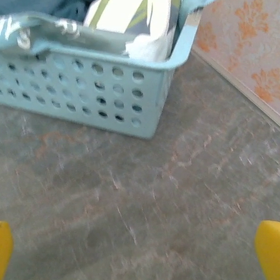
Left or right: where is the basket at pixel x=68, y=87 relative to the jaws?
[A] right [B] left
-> B
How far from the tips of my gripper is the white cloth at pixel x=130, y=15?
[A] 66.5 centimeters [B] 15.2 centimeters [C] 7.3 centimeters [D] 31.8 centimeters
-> B
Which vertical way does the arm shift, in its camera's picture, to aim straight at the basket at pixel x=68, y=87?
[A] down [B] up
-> B
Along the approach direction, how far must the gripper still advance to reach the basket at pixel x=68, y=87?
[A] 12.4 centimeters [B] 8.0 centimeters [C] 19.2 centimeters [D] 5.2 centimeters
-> A
